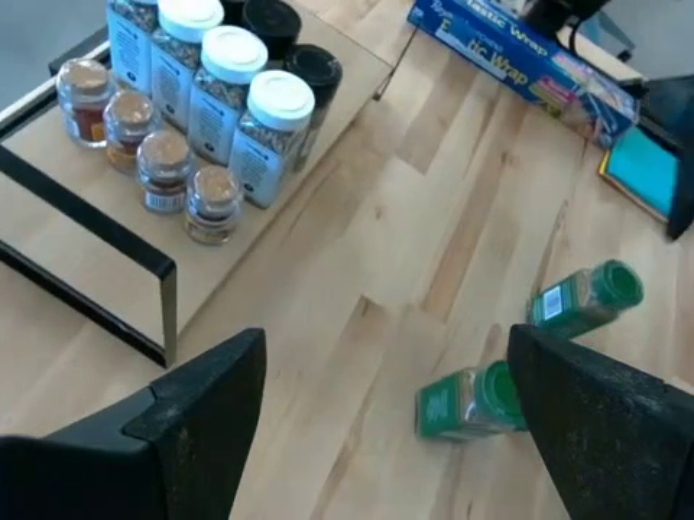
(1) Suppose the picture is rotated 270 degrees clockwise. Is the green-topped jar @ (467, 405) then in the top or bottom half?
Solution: top
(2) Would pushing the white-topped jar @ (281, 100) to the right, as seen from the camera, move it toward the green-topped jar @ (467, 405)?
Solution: yes
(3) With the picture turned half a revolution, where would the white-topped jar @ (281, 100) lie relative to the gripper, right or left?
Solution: right
